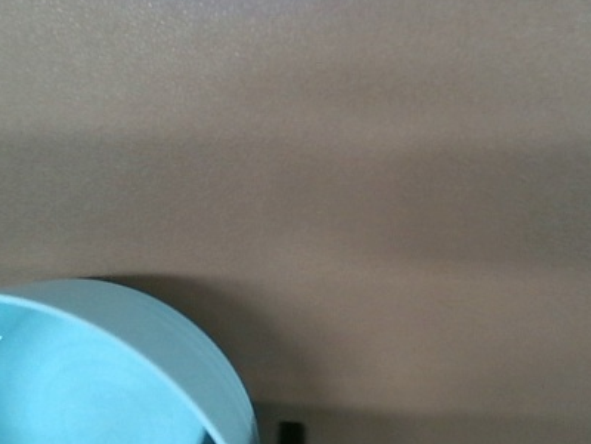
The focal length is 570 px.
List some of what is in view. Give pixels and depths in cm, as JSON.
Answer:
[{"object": "blue bowl", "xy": [14, 426], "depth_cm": 18.0}]

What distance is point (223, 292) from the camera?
0.525 ft

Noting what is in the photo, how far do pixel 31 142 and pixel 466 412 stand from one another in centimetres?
14.2

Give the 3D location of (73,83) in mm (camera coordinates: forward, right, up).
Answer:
(154, -59, 37)

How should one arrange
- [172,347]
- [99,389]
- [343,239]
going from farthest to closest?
1. [99,389]
2. [343,239]
3. [172,347]

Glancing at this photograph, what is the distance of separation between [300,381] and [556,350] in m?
0.07

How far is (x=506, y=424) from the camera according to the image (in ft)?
0.51

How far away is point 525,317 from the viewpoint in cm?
14.8

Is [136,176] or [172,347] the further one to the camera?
[136,176]

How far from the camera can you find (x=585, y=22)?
0.13 meters

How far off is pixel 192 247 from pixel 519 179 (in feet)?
0.29

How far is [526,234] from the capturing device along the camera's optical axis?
0.14 metres

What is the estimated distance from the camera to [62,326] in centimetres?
16.9

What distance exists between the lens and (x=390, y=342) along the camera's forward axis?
0.16 m

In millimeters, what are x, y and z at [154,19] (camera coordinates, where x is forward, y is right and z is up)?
(147, -36, 51)

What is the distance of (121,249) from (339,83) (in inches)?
2.98

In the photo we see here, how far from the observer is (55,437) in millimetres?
178

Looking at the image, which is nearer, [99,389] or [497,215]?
[497,215]
